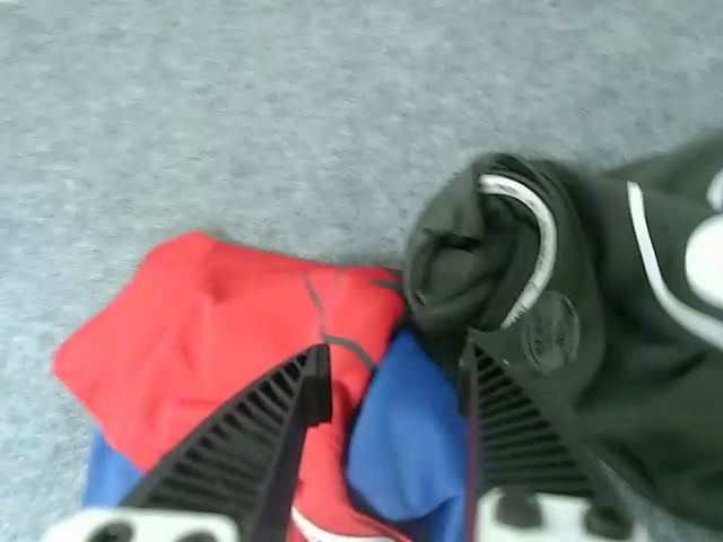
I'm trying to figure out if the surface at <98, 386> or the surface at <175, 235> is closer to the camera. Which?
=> The surface at <98, 386>.
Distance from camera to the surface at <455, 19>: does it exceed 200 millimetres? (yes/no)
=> Yes.
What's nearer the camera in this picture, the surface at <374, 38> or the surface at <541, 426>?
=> The surface at <541, 426>.
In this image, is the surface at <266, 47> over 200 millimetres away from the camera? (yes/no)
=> Yes.
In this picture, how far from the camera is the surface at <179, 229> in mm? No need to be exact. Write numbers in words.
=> Three hundred twenty-eight millimetres.
